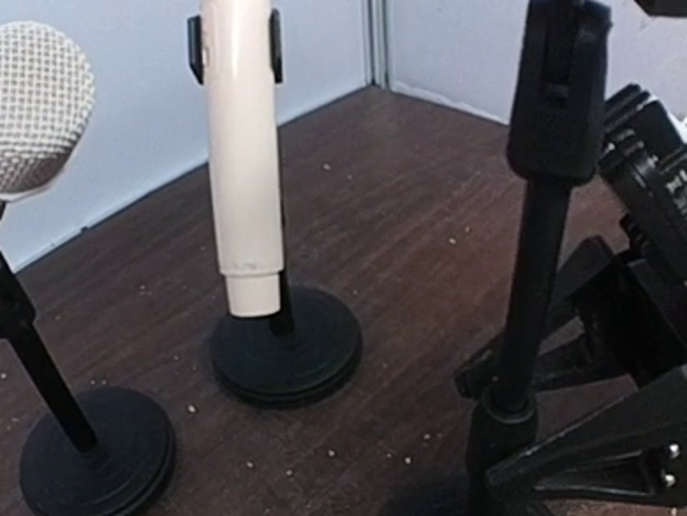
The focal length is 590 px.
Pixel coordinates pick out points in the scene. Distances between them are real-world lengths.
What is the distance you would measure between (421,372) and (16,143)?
0.316 meters

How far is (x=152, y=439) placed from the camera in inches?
13.75

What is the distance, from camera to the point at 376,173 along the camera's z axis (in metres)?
0.622

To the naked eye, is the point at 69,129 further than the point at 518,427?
No

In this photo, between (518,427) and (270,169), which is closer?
(518,427)

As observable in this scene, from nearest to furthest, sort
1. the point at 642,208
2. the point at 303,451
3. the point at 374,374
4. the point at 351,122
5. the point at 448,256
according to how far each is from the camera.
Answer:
the point at 642,208 < the point at 303,451 < the point at 374,374 < the point at 448,256 < the point at 351,122

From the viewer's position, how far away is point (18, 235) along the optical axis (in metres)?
0.564

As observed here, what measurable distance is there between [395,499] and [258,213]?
17.6 centimetres

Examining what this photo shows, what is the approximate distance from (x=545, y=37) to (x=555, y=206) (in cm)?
4.2

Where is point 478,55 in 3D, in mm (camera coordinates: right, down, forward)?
(179, -277, 761)

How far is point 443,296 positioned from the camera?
0.461m

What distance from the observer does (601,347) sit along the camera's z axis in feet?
0.725

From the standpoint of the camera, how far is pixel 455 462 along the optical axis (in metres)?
0.338

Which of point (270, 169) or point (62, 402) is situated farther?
point (62, 402)

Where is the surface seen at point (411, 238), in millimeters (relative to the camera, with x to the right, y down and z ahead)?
(60, -17, 526)

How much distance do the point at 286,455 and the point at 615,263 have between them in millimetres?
236

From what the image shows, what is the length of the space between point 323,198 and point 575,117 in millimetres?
478

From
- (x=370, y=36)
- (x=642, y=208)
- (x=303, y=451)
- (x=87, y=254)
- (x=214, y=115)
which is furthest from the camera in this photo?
(x=370, y=36)

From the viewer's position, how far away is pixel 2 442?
37.1cm

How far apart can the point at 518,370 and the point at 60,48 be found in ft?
0.537

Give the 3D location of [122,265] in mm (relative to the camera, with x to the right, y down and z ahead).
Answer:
(-206, 4, 530)

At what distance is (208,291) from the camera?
0.488 meters

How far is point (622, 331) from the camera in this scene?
0.709ft
